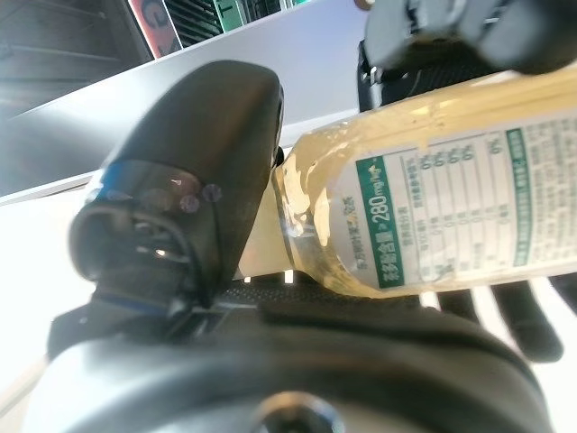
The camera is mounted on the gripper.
Calculate the distance from the spot at (447, 183) to the bottle at (433, 208). Answer in centimetres.
=> Approximately 0.8cm
Calculate the distance from the spot at (442, 242) to the spot at (462, 244). Answer in centimetres.
=> Approximately 0.6cm
Quick one: depth of the spot at (442, 242)? Answer in centimetres.
=> Approximately 7.5cm
Could you estimate how far the bottle at (433, 208) is from the camera? Answer in centimetres.
=> Approximately 7.4cm
Is the spot at (447, 183) less than 10cm away from where the picture was taken?
=> Yes
How far back from the lens is the spot at (460, 222)? Answer in centimetres.
=> Approximately 7.4cm
